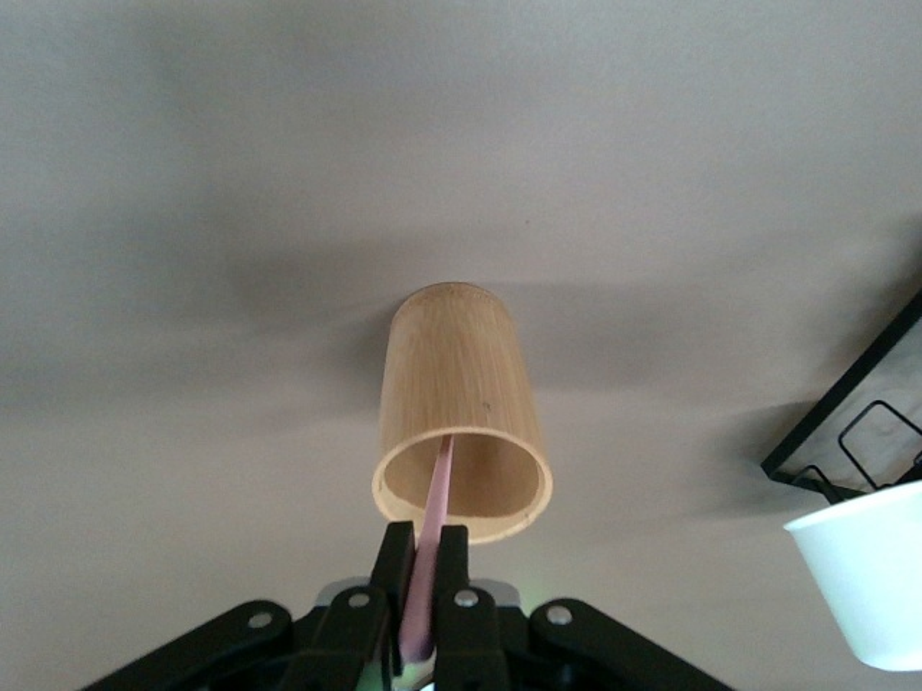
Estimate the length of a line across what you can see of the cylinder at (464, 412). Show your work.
True span ≈ 7.5 cm
Opposite edges: (380, 404), (536, 419)
Span in the image = √((536 − 380)² + (419 − 404)²) = 157 px
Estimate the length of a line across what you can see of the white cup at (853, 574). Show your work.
True span ≈ 8.6 cm
Opposite edges: (853, 500), (853, 651)
Span in the image = 651 − 500 = 151 px
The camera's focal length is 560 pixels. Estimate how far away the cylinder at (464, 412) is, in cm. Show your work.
Distance = focal length × true span / span in the image = 560 × 7.5 / 157 = 26.8 cm
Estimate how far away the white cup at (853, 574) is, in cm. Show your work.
Distance = focal length × true span / span in the image = 560 × 8.6 / 151 = 31.9 cm
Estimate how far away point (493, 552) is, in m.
0.493
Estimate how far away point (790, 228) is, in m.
0.323
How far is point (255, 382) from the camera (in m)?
0.369
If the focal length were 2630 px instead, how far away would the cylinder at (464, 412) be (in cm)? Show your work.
Distance = focal length × true span / span in the image = 2630 × 7.5 / 157 = 125.6 cm
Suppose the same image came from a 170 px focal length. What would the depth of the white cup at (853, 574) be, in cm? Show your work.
Distance = focal length × true span / span in the image = 170 × 8.6 / 151 = 9.7 cm
